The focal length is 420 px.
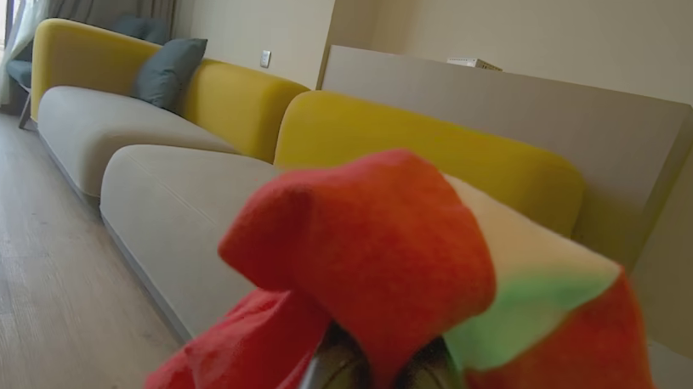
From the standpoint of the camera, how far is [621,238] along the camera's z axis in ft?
3.23

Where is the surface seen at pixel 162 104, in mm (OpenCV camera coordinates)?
(-874, -428, 2098)

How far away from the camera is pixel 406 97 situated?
1.52 meters

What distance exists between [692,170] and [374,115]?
2.952 ft

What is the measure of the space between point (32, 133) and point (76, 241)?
1372mm

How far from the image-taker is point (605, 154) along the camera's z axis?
102.1 cm

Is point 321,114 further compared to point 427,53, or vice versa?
point 427,53

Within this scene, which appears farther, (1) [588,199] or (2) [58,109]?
(2) [58,109]

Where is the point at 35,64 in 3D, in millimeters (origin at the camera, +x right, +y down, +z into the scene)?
(-1547, -646, 2203)

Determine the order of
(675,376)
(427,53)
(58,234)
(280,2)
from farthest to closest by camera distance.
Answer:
(280,2) > (427,53) > (58,234) > (675,376)

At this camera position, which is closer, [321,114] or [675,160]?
[675,160]

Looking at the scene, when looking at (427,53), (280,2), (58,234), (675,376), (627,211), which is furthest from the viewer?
(280,2)

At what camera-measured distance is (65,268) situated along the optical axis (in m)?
1.17

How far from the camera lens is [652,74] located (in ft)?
3.80

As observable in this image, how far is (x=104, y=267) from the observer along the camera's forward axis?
1224 mm

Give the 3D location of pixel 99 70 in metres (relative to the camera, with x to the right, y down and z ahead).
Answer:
(-1.241, -0.622, 2.223)

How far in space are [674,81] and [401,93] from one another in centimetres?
83.9

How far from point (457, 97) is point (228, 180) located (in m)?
0.77

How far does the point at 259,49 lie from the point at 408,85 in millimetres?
1081

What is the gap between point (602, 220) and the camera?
101.7 centimetres

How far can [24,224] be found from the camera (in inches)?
53.45

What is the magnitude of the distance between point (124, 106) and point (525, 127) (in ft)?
5.25

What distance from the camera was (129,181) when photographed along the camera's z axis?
3.759ft
